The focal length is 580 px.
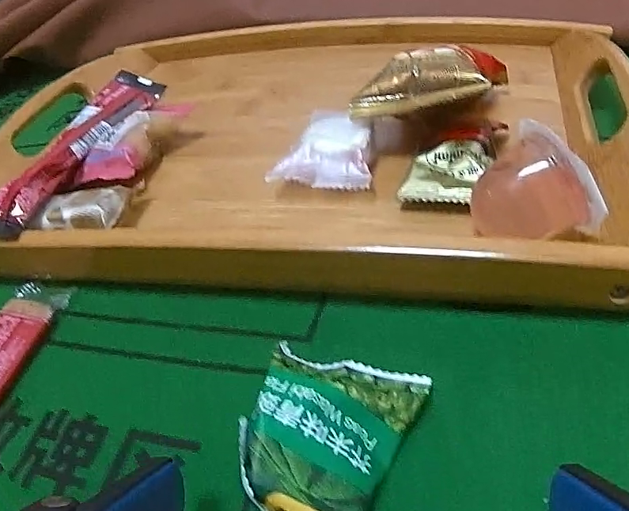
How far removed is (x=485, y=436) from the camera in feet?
0.55

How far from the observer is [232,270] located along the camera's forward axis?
222 mm

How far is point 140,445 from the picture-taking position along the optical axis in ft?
0.61

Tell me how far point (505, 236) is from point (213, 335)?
11.4cm

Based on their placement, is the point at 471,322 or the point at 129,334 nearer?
the point at 471,322

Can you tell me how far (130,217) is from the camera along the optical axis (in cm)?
27.6

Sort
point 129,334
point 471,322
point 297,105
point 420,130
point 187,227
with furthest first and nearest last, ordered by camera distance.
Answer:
point 297,105, point 420,130, point 187,227, point 129,334, point 471,322

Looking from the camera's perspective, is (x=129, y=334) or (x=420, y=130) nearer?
(x=129, y=334)

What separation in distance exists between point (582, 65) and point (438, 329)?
7.88 inches

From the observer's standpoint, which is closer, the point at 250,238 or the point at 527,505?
the point at 527,505

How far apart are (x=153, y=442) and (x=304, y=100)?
0.732 ft

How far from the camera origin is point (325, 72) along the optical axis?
0.37 meters

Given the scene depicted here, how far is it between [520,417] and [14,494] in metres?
0.17

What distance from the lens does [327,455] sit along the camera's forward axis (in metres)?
0.15

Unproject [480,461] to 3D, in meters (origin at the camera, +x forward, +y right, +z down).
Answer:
(0.160, 0.048, 0.060)

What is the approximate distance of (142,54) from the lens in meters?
0.44

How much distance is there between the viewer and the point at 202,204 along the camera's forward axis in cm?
27.2

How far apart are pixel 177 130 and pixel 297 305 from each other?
168 mm

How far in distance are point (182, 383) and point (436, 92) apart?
6.23 inches

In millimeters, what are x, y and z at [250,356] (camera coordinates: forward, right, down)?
(209, -23, 36)

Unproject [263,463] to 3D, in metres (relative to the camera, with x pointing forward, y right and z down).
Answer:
(0.147, -0.014, 0.054)

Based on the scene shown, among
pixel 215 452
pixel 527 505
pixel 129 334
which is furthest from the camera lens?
pixel 129 334

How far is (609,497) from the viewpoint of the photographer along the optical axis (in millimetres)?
96
